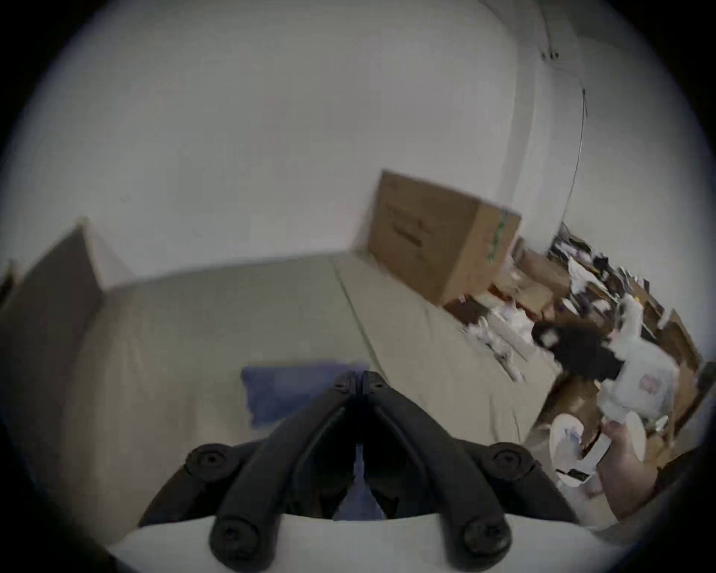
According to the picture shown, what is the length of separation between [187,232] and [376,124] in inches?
40.22

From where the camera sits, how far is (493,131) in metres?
1.19

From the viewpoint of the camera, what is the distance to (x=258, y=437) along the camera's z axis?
33.2 centimetres

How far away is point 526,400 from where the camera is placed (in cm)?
49.3

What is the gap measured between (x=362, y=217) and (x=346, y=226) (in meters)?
0.10

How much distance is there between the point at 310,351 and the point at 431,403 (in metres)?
0.35

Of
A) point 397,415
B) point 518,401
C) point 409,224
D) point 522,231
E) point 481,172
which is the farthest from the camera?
point 522,231

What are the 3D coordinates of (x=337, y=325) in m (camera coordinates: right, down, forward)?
(-0.068, 0.122, 0.670)

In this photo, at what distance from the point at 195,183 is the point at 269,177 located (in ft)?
1.05

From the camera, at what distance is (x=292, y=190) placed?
0.87m

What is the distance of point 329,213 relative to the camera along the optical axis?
3.388 feet

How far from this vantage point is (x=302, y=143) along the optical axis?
2.512 feet

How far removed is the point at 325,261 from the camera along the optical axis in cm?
104.4

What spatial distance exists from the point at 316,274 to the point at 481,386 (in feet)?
2.52

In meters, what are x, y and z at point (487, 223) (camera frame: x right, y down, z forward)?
(0.516, -0.255, 0.721)

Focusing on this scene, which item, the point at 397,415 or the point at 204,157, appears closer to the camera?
the point at 397,415

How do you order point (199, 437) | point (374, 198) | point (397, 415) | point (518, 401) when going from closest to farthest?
point (397, 415) → point (199, 437) → point (518, 401) → point (374, 198)

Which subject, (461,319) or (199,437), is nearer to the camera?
(199,437)

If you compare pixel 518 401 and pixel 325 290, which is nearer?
pixel 518 401

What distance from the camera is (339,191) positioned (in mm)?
988

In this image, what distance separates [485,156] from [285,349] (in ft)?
6.25

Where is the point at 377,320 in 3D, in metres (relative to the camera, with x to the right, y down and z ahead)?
(0.067, 0.115, 0.725)

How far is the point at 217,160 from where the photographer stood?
0.62 m
